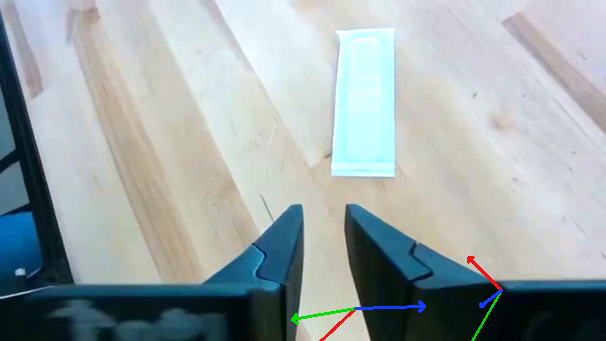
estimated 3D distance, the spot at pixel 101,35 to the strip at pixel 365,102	23 centimetres.
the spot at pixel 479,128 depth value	16 centimetres.
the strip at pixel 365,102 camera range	18 centimetres.
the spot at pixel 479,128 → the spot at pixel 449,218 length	5 centimetres.
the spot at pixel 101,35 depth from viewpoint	25 centimetres.
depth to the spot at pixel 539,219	15 centimetres.
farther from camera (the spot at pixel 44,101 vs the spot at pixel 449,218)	The spot at pixel 44,101.
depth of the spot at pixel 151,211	21 centimetres.
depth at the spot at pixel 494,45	16 centimetres.
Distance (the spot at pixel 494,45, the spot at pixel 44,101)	33 centimetres.
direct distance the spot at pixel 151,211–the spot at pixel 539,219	22 centimetres.
